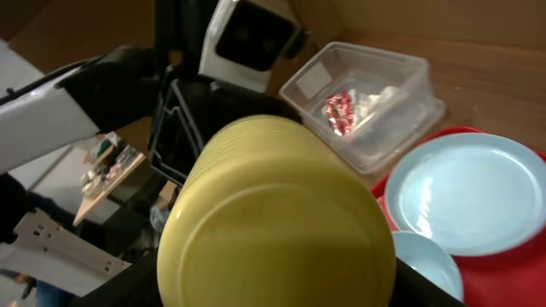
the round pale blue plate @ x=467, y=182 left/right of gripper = right
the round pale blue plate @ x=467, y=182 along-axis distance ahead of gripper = 25.6 cm
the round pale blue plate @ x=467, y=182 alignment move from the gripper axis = right by 26.8 cm; down by 12.1 cm
